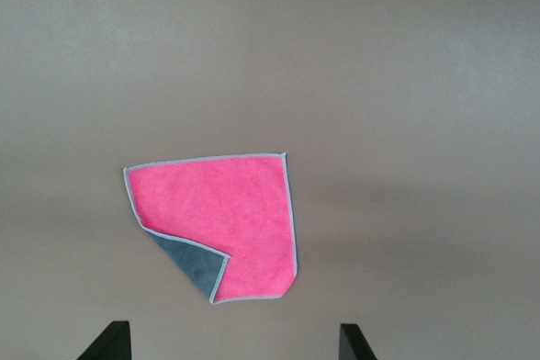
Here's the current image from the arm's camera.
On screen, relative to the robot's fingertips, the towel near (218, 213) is higher.
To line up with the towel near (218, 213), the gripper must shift left.
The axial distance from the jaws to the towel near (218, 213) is 38cm.
